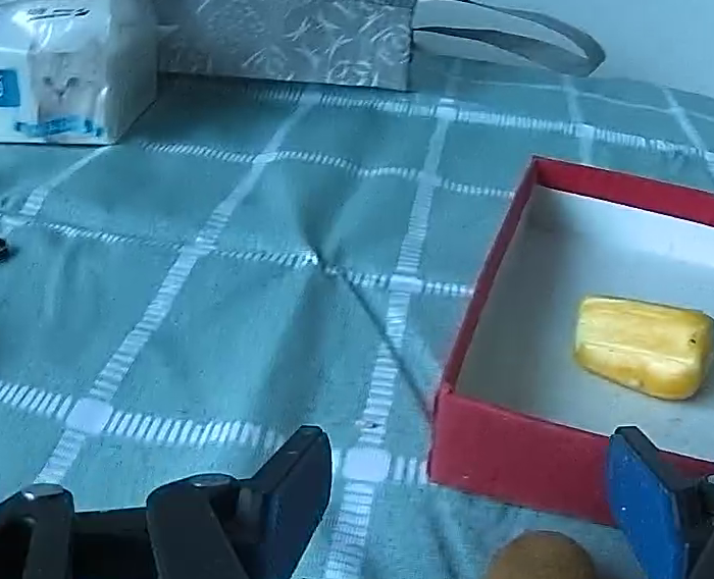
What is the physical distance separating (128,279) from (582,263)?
7.56 inches

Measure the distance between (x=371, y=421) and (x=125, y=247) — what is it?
0.14 meters

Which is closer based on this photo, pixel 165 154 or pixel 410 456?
pixel 410 456

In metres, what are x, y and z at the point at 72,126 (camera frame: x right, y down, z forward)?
(-0.158, -0.087, 0.393)

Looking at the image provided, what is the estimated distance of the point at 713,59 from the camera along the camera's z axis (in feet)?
2.37

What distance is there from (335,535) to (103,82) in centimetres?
28.5

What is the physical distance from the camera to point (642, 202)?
334 millimetres

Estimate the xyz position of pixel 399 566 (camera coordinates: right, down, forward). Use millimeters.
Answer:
(9, 71, 188)

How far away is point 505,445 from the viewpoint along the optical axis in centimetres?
19.3

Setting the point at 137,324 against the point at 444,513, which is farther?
the point at 137,324

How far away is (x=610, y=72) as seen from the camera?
2.449 ft

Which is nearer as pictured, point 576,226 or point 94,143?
point 576,226

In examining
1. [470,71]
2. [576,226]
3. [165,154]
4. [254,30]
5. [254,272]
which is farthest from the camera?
[470,71]

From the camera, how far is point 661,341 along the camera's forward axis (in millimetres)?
237

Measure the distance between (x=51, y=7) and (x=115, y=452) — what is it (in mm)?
270

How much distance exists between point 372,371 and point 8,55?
0.27m

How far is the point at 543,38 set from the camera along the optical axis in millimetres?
583

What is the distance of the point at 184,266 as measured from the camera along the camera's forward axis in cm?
30.2

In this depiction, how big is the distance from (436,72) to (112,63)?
0.26 meters

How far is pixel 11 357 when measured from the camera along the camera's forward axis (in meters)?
0.25

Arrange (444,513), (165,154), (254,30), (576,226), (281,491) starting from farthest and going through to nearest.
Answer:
(254,30) → (165,154) → (576,226) → (444,513) → (281,491)

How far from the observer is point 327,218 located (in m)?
0.35

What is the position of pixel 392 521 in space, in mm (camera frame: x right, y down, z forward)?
(8, 63, 201)
